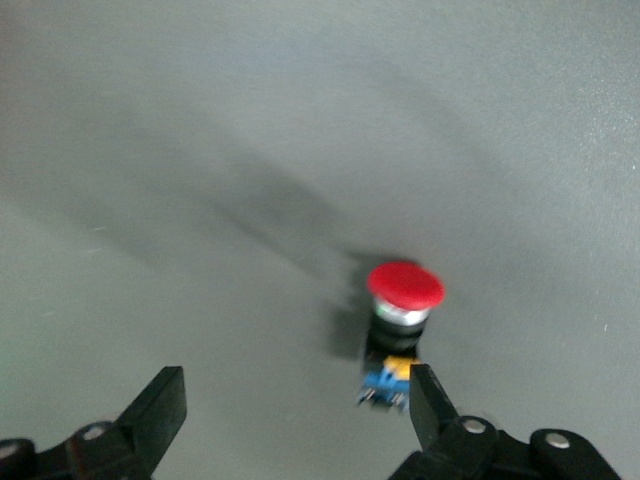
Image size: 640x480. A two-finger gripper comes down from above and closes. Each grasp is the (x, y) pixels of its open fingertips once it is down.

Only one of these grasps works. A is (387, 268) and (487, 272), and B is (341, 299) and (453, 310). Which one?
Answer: B

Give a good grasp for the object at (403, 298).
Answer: [[346, 322], [437, 332]]

